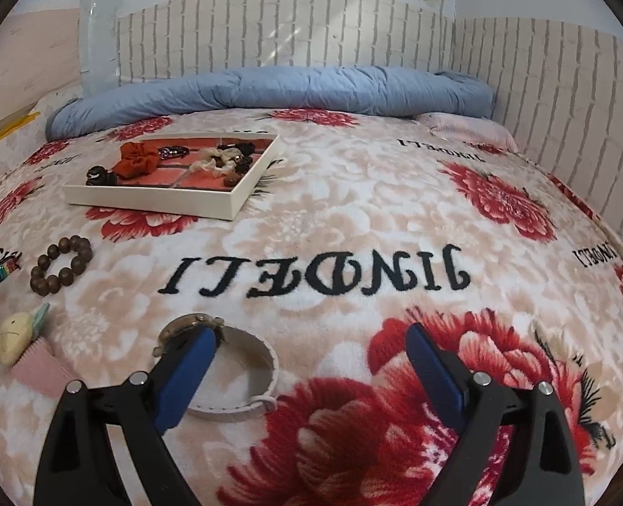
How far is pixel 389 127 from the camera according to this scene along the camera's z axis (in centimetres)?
68.9

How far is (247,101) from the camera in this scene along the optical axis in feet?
2.506

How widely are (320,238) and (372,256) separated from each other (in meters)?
0.053

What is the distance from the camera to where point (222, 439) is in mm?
105

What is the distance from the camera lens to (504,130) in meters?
0.721

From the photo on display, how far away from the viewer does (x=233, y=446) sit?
0.102m

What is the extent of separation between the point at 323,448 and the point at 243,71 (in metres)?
1.084

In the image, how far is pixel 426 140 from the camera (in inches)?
24.68

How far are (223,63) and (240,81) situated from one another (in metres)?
0.450

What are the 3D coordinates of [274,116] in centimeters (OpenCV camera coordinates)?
(-11.2, -41.1, 69.2)

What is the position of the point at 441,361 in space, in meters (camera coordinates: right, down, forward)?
(0.048, 0.040, 0.080)

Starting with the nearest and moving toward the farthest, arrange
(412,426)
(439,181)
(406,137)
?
(412,426)
(439,181)
(406,137)

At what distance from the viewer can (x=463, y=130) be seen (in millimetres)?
719

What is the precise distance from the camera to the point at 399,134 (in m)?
0.634

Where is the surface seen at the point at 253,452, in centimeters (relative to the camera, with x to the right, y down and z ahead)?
(-3.0, 10.4, 10.1)

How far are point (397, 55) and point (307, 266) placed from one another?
1378mm

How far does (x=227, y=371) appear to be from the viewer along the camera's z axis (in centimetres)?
14.4

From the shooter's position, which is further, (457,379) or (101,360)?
(101,360)

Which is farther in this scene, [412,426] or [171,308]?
[171,308]

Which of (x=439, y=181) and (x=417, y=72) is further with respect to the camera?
(x=417, y=72)

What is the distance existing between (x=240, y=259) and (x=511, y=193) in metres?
0.558

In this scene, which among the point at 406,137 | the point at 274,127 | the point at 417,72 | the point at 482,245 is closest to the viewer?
the point at 482,245

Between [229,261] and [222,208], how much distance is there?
7.3 cm
